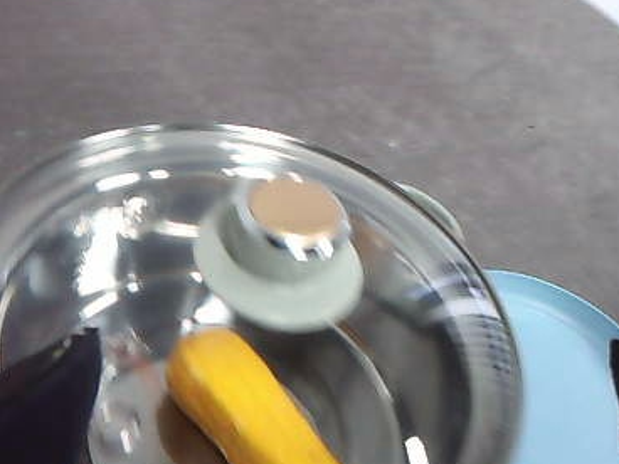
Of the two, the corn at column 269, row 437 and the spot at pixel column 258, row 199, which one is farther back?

I'd go with the corn at column 269, row 437.

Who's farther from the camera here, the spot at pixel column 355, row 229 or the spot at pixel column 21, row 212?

The spot at pixel column 355, row 229, I'd say.

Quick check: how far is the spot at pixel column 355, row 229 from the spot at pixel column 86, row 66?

Around 36 cm, point to point.

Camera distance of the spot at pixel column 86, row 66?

Roughly 66 cm from the viewpoint.

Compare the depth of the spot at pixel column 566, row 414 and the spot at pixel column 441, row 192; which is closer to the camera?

The spot at pixel column 566, row 414 sits closer.

